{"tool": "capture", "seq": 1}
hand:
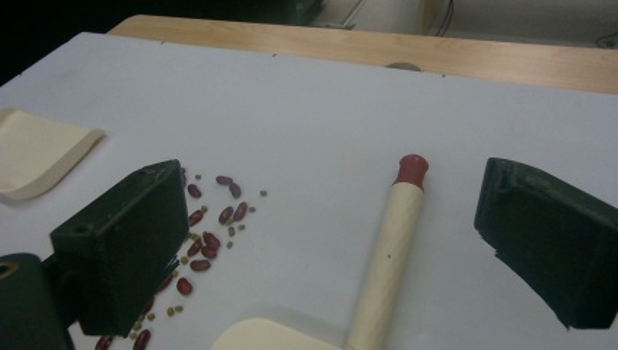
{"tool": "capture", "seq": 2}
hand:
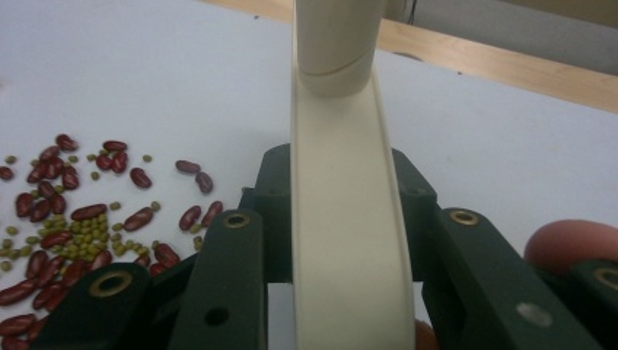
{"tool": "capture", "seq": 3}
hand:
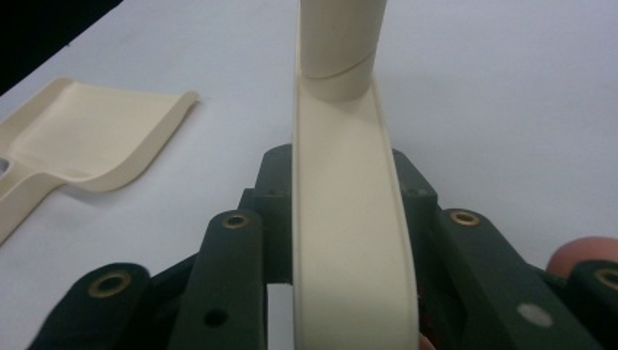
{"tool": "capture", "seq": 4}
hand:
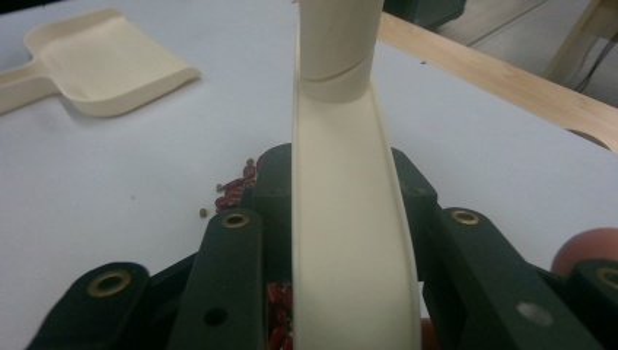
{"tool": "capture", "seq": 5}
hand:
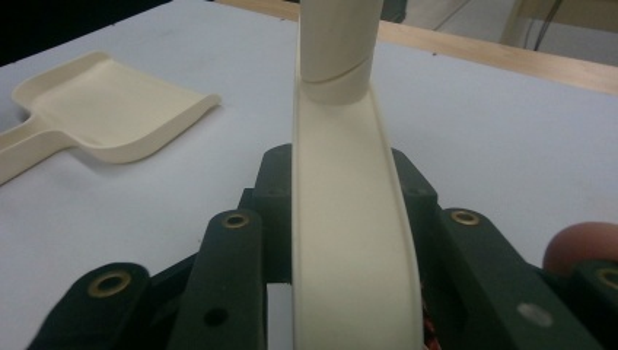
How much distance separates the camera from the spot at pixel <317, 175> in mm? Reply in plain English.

It's about 80 millimetres away.

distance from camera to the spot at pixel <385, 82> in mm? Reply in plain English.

Looks like 290 millimetres.

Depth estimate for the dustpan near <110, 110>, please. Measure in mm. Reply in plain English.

About 280 millimetres.

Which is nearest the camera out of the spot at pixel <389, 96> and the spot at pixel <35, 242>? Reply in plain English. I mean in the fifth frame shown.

Closer: the spot at pixel <35, 242>

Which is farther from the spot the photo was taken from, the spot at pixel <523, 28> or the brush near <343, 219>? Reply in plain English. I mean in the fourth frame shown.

The spot at pixel <523, 28> is deeper.

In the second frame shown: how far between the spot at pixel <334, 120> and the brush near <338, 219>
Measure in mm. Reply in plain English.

That's roughly 29 millimetres.

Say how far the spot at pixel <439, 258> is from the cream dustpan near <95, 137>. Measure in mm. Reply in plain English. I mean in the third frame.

I get 283 millimetres.

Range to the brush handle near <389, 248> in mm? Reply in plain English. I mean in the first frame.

199 millimetres.

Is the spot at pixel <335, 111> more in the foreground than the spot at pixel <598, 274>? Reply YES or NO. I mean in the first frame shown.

NO

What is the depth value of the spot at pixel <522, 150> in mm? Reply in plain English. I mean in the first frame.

248 millimetres or so.

